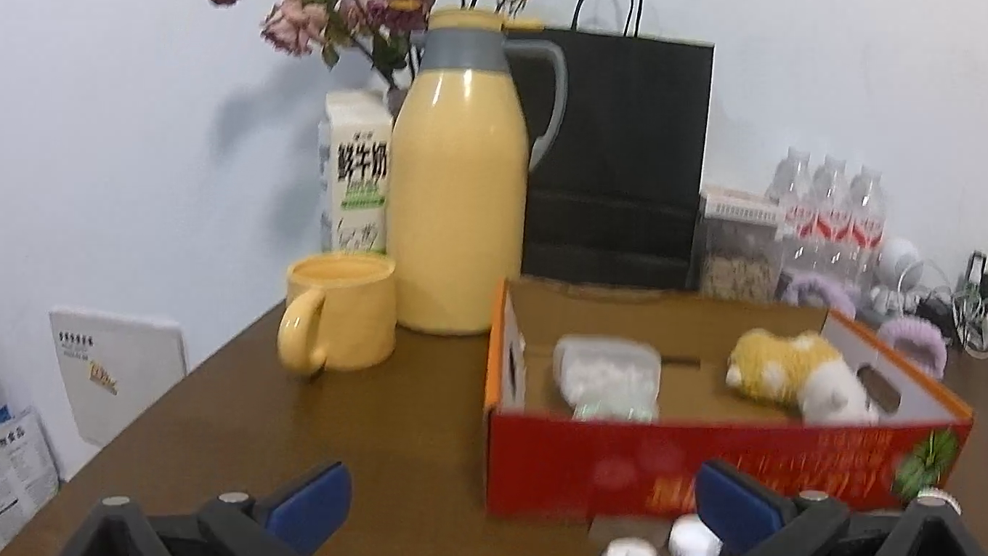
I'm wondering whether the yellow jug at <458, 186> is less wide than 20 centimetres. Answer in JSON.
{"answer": true}
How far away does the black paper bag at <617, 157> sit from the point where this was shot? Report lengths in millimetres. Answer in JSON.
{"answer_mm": 600}
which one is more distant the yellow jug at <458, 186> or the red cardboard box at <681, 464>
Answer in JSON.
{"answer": "yellow jug"}
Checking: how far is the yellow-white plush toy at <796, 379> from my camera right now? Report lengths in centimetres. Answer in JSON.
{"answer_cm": 39.8}
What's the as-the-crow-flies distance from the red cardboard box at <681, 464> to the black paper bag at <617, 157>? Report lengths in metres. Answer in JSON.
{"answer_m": 0.430}
